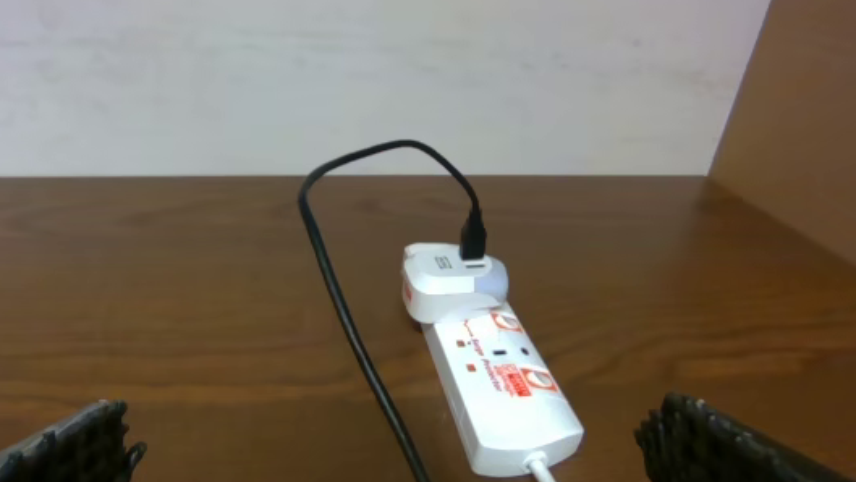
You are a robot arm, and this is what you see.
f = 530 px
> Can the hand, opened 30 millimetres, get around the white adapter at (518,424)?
nope
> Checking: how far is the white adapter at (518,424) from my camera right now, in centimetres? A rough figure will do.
about 28 centimetres
